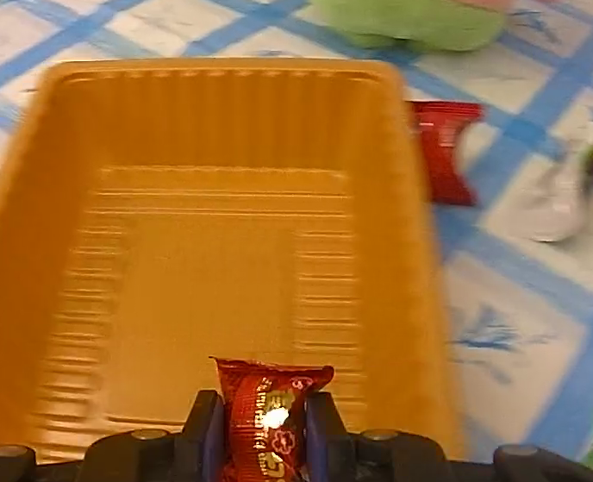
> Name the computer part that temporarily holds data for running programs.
RAM (random-access memory)
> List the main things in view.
Orange tray, two red packets, black gripper, green object, whitish object, patterned cloth
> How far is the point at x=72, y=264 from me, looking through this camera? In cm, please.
Roughly 34.2 centimeters from the viewpoint.
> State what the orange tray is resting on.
The orange tray is on a blue and white patterned cloth.
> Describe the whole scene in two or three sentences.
A black gripper holds a small shiny red packet over an orange plastic tray. The tray rests on a blue and white checked cloth, with another red packet beside it. A soft-looking green object is partly visible at the top edge.
